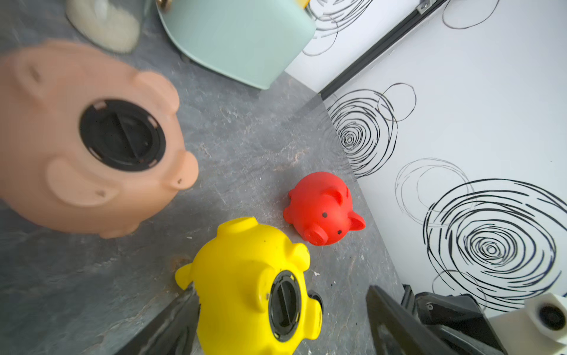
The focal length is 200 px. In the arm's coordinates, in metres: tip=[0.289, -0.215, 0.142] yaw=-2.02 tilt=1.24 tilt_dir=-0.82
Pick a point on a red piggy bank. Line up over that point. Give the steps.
Red piggy bank: at (322, 216)
Where the gripper would land: (164, 309)
Offset right in the image ≈ 0.154 m
Offset up in the image ≈ 0.110 m
Image right, in the arm's axes = (cos(yaw), sin(yaw)) = (cos(-2.02), sin(-2.02)) = (-0.434, -0.901)
Image up, in the arm's axes = (-sin(yaw), cos(yaw)) = (0.901, -0.434)
Move = offset right * image right + offset up * image up = 0.154 * (-0.434, -0.901) + 0.110 * (0.901, -0.434) = (0.032, -0.186) m
New position = tip + move = (0.289, -0.215) + (0.032, -0.186) = (0.321, -0.401) m
Distance to move = sqrt(0.032^2 + (-0.186)^2) = 0.189 m
Lined up already (within 0.02 m)? 0.189 >= 0.02, so no
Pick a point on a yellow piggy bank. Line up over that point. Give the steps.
Yellow piggy bank: at (260, 313)
Where the gripper would land: (164, 309)
Offset right in the image ≈ 0.028 m
Offset up in the image ≈ -0.007 m
Image right, in the arm's axes = (cos(yaw), sin(yaw)) = (cos(-2.02), sin(-2.02)) = (-0.434, -0.901)
Image up, in the arm's axes = (-sin(yaw), cos(yaw)) = (0.901, -0.434)
Move = offset right * image right + offset up * image up = 0.028 * (-0.434, -0.901) + (-0.007) * (0.901, -0.434) = (-0.018, -0.022) m
New position = tip + move = (0.289, -0.215) + (-0.018, -0.022) = (0.271, -0.237) m
Distance to move = sqrt((-0.018)^2 + (-0.022)^2) = 0.028 m
Lined up already (within 0.02 m)? 0.028 >= 0.02, so no
